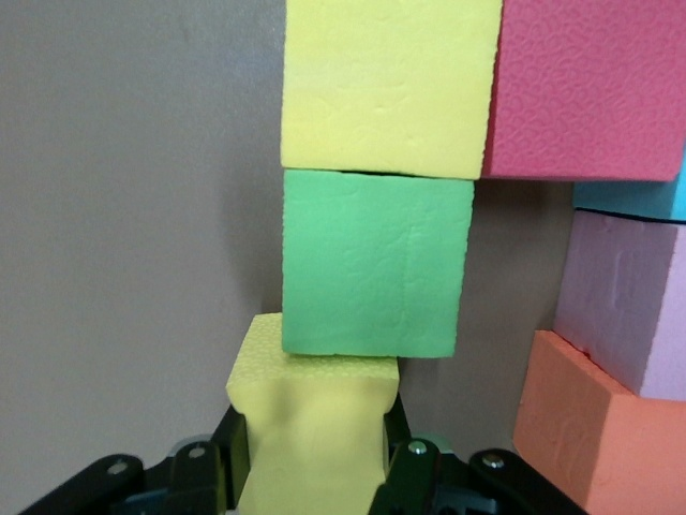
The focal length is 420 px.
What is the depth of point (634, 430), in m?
0.15
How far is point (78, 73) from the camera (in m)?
0.18
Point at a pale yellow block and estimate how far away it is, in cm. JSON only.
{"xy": [313, 410], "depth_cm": 13.1}
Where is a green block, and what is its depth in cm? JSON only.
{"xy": [375, 244], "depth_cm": 13.0}
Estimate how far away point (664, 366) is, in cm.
13.9
